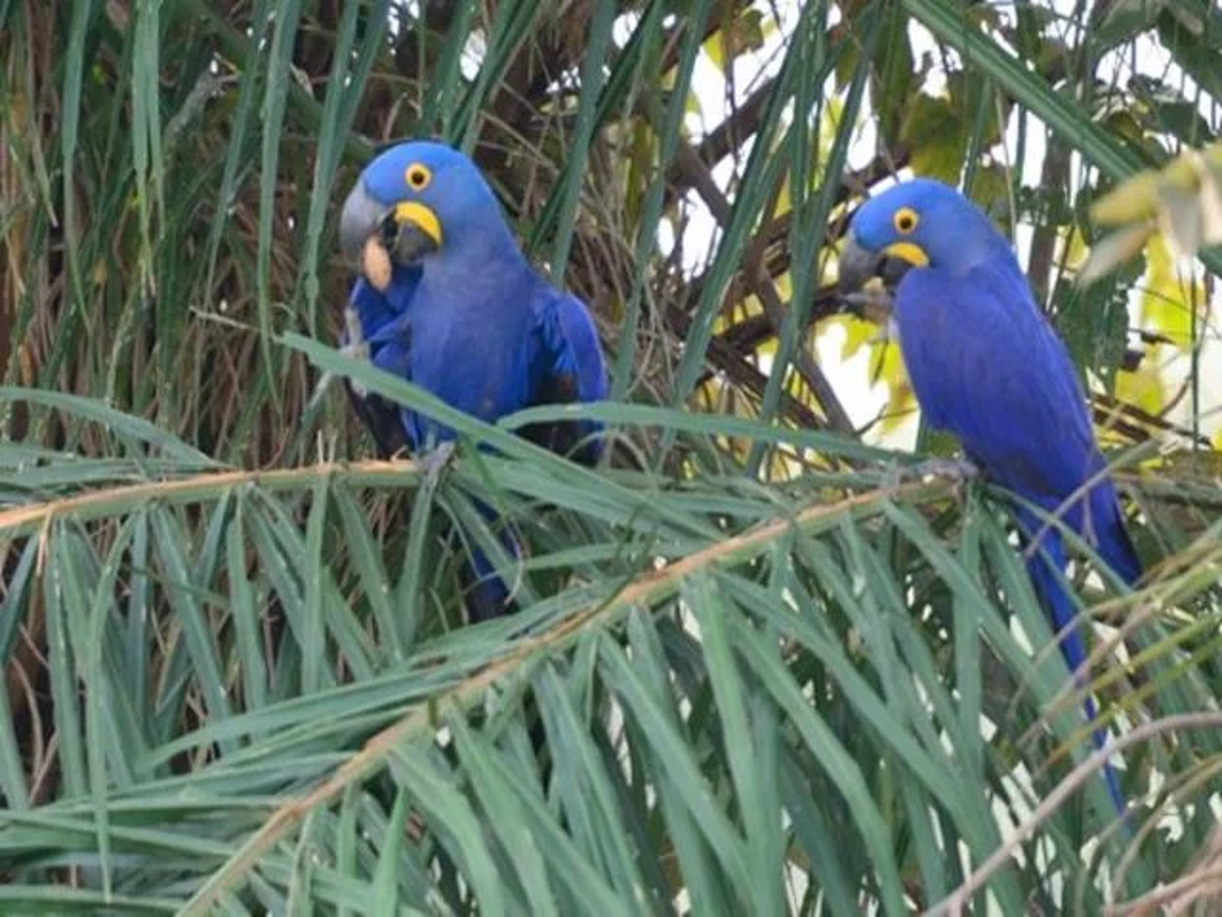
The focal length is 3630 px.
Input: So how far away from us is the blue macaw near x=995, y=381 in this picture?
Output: 457 cm
